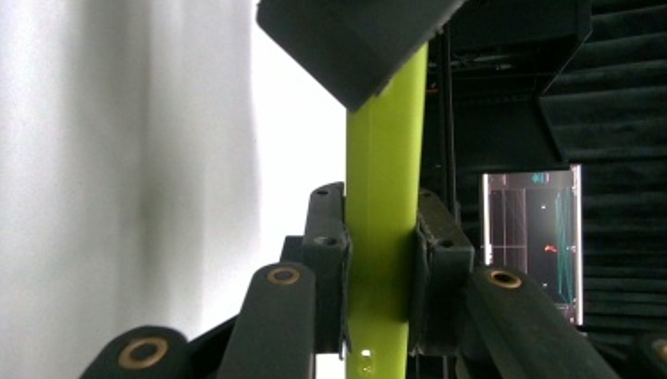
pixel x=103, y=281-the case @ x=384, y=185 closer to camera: The case @ x=384, y=185.
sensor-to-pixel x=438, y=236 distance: 7.9 centimeters.
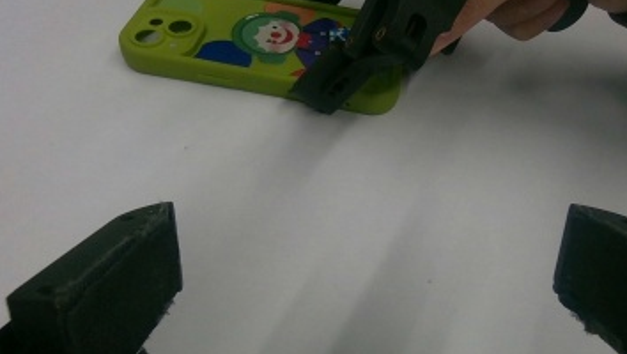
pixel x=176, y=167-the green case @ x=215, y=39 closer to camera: Pixel x=176, y=167.
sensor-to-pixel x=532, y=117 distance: 21.5 centimeters.
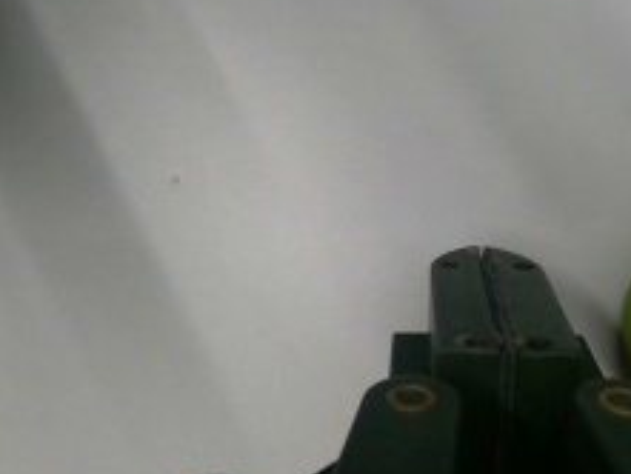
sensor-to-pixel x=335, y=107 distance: 13.0 centimeters.
